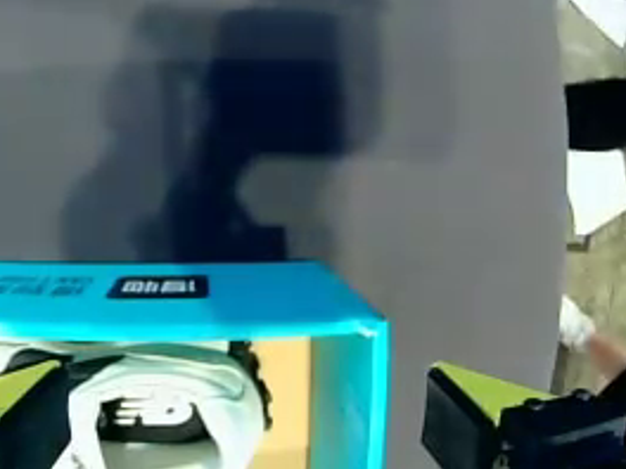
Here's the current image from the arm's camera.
Question: Distance from camera to the point at (112, 287): does it exceed 60 centimetres? True or false?
Answer: false

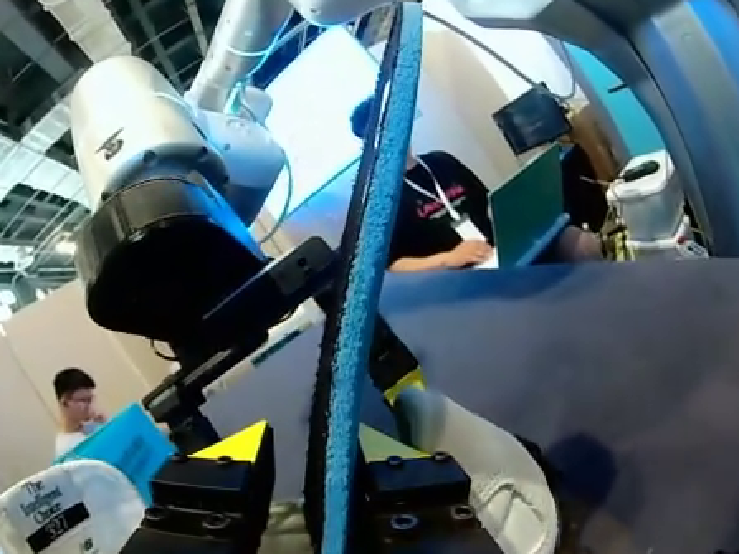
Question: Distance from camera to the point at (190, 37): does it exceed 1100 centimetres? True or false?
Answer: false

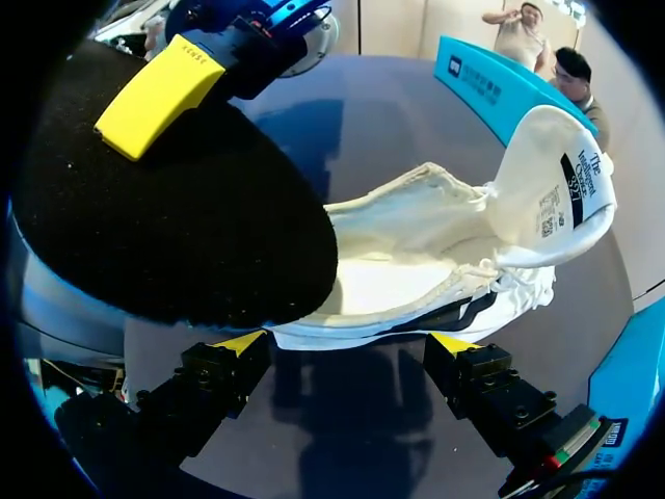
Question: Distance from camera to the point at (333, 391): does it exceed 10 centimetres? True or false?
Answer: true

